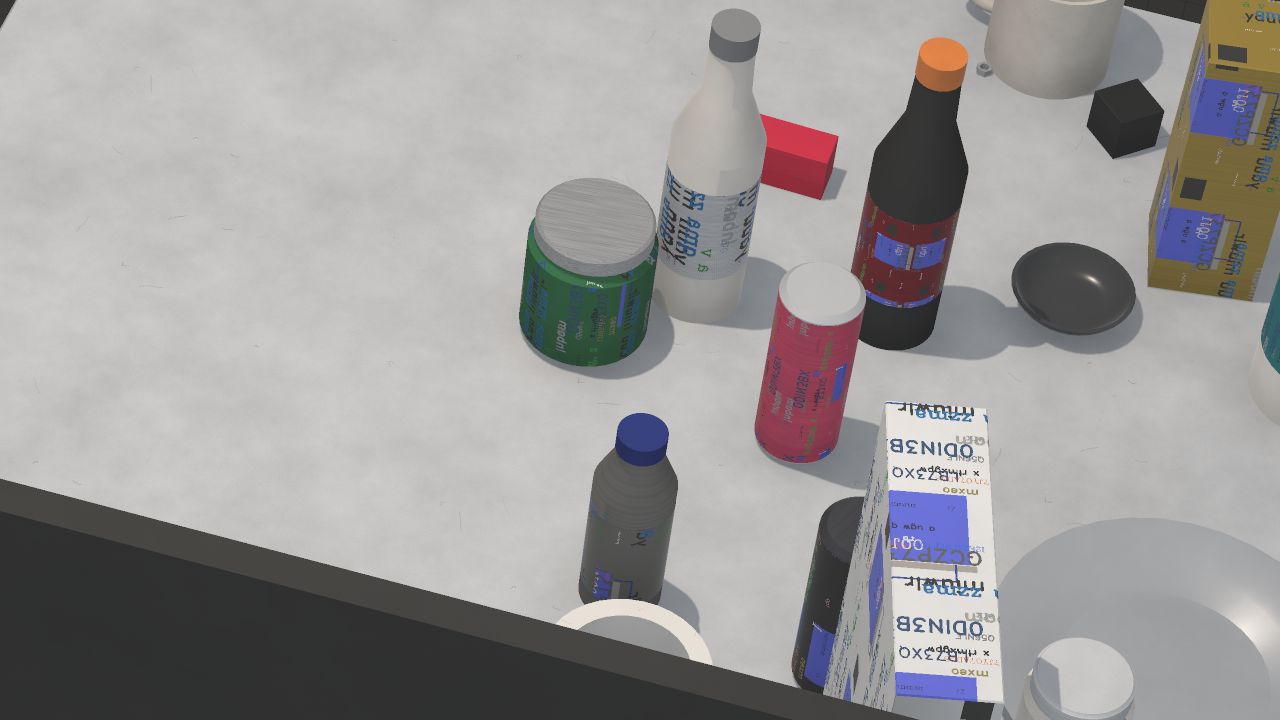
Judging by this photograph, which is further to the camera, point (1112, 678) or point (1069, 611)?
point (1069, 611)

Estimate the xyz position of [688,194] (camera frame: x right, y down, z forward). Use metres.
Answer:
(0.030, -0.103, 2.478)

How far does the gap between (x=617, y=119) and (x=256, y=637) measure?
0.77 m

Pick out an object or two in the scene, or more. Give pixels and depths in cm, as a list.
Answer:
- can [809,362]: 240.9 cm
- block [797,157]: 262.4 cm

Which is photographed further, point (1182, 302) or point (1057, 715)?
point (1182, 302)

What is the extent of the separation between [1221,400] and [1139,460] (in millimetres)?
81

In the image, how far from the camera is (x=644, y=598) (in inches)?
93.29

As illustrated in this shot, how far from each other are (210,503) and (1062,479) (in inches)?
20.93

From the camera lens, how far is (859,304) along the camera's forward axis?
2395mm

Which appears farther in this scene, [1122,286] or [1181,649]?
[1122,286]

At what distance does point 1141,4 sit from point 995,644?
2041 mm

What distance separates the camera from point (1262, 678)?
7.855 feet

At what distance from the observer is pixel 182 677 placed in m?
2.02

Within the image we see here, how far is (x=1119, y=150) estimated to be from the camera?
8.844 ft

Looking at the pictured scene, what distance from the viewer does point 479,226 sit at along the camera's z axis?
8.517ft

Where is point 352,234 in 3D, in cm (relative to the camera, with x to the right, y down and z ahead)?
(-18.6, -8.1, 258.0)

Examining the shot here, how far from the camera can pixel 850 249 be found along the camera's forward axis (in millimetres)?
2616

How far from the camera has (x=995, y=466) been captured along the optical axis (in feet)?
8.19
